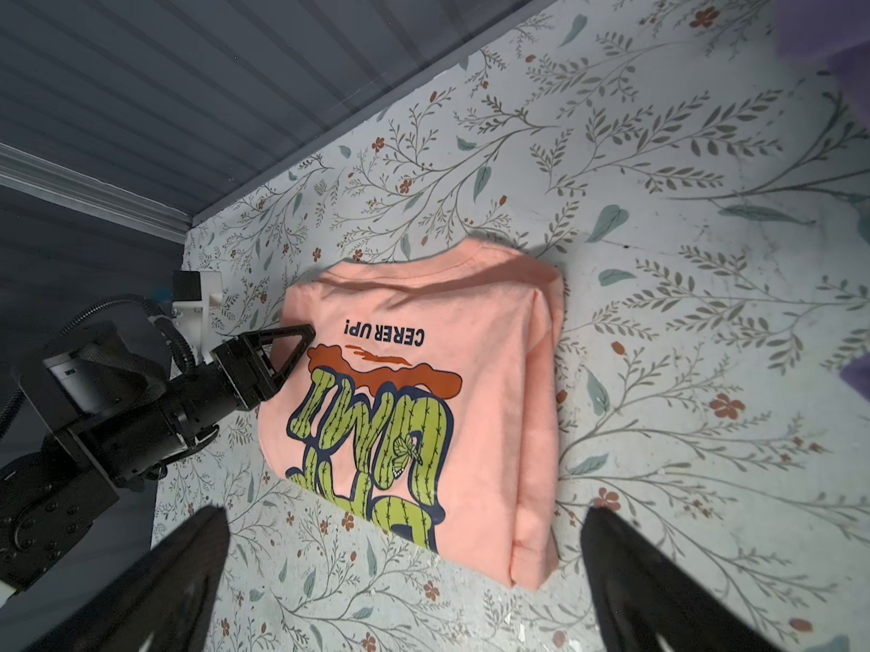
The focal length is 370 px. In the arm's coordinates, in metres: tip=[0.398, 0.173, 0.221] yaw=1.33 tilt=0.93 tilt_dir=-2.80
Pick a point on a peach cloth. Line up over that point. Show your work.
Peach cloth: pixel (477, 300)
Going straight down, the gripper lands at: (580, 461)
Gap right in the picture ≈ -0.055 m
Gap up in the picture ≈ 0.113 m
Picture right, in the arm's axes = (cos(yaw), sin(yaw)) = (cos(1.33), sin(1.33)) = (0.238, 0.971)
Picture up, in the arm's axes = (-sin(yaw), cos(yaw)) = (-0.971, 0.238)
Move = gap right × picture right + gap up × picture up = -0.055 × (0.238, 0.971) + 0.113 × (-0.971, 0.238) = (-0.123, -0.027) m
New position = tip + move = (0.398, 0.173) + (-0.123, -0.027) = (0.275, 0.146) m
Distance to move = √((-0.123)² + (-0.027)²) = 0.126 m
Lined up before moving (within 0.02 m)? 0.126 ≥ 0.02, so no
